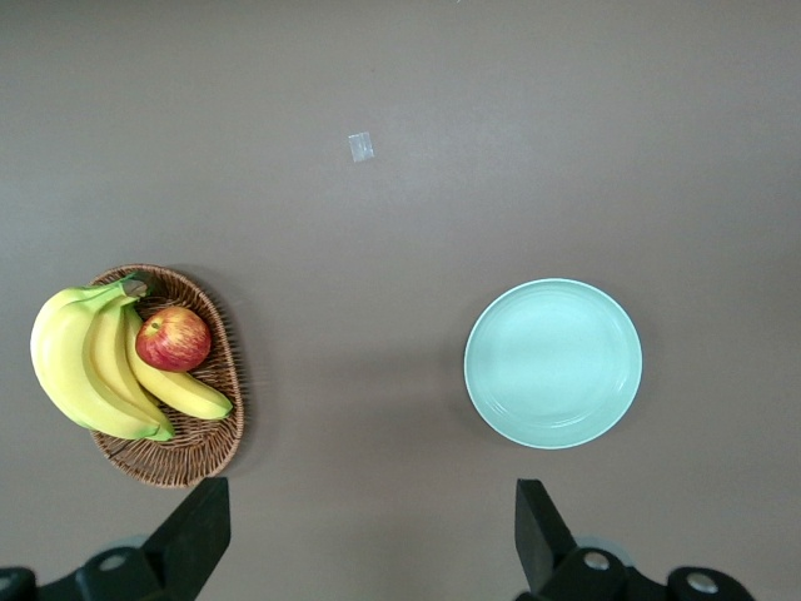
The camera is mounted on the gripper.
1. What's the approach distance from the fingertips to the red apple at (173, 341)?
About 36.3 cm
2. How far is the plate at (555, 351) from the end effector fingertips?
About 43.9 cm
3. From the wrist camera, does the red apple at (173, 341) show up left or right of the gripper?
Left
